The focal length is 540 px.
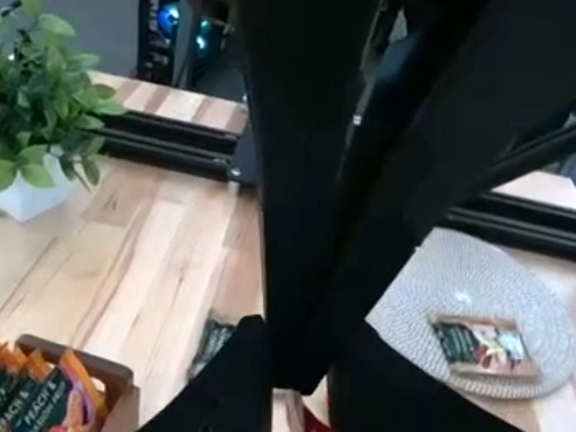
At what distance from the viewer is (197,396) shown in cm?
7.0

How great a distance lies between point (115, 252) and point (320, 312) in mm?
392

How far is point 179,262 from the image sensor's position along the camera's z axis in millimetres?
458

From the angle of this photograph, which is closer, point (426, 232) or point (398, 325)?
point (426, 232)

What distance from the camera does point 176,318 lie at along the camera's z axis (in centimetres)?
40.6

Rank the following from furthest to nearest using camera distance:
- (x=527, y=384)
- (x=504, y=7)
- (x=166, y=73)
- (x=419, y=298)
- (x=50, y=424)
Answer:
(x=166, y=73) > (x=419, y=298) > (x=527, y=384) > (x=50, y=424) > (x=504, y=7)

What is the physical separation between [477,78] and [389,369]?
4.3cm

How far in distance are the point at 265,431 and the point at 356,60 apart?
0.053 m

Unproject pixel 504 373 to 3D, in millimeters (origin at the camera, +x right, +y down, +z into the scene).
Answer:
(165, 121, 414)

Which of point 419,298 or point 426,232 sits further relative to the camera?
point 419,298

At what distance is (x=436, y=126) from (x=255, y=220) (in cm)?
44.9

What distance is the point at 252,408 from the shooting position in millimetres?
67

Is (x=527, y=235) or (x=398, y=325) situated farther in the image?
(x=527, y=235)

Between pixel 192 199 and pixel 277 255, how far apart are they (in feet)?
1.491

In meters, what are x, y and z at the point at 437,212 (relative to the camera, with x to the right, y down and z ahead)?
(0.024, 0.000, 0.087)

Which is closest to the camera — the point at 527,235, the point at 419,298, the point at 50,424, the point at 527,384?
the point at 50,424

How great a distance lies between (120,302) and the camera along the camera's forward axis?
1.341 feet

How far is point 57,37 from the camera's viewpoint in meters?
0.405

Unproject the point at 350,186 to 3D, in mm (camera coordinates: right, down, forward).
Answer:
(10, -5, 91)

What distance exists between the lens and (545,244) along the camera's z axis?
0.570 meters

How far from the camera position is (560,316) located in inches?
19.15

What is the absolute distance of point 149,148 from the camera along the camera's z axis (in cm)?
56.5
